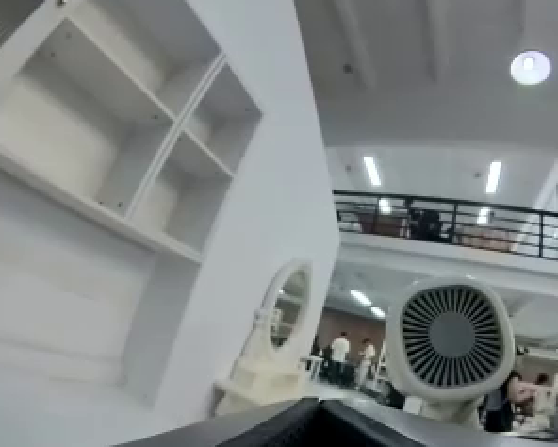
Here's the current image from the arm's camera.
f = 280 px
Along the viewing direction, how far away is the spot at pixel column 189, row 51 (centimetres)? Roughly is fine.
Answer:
About 93 centimetres
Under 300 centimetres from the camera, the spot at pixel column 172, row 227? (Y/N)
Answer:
Y
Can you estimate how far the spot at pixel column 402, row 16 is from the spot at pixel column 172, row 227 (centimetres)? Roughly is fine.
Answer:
About 511 centimetres
